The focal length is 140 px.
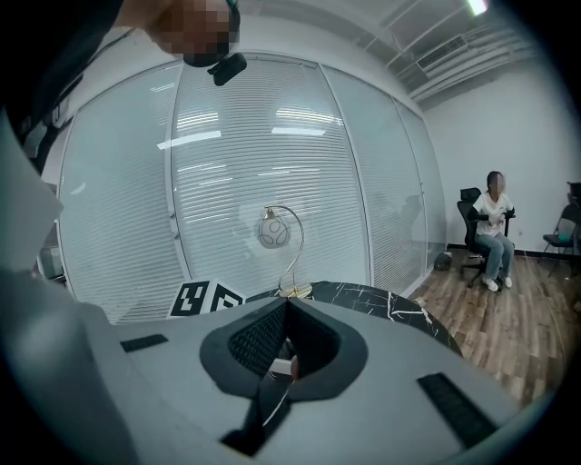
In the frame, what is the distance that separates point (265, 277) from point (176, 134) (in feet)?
2.942

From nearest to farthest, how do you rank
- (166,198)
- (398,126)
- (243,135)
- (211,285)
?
(211,285)
(166,198)
(243,135)
(398,126)

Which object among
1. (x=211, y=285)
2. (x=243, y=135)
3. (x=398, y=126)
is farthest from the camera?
(x=398, y=126)

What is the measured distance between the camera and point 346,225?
823 mm

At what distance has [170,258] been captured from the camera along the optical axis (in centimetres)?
51.5

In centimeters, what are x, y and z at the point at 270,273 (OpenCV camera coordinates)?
(-10.7, 22.3, 68.6)

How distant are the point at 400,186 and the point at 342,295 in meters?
1.144

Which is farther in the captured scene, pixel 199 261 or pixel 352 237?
pixel 352 237

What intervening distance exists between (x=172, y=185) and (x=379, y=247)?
1.326m

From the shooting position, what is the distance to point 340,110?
79.9 centimetres

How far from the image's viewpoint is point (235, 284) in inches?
24.87

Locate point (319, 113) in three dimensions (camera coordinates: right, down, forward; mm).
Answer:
(192, -798, 752)

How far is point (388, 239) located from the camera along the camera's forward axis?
37.51 inches

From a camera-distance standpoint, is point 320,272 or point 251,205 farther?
point 320,272

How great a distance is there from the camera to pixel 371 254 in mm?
876

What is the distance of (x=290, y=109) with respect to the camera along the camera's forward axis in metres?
0.693

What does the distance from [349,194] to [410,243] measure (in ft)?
2.927

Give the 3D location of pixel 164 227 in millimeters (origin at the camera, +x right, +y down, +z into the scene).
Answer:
(-587, -15, 506)

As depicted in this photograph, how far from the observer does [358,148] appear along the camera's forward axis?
846 mm

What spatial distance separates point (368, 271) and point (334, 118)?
1.118 meters

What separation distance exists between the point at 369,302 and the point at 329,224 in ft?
1.554

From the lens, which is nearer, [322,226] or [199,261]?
[199,261]

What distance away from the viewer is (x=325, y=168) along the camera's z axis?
76.7 cm
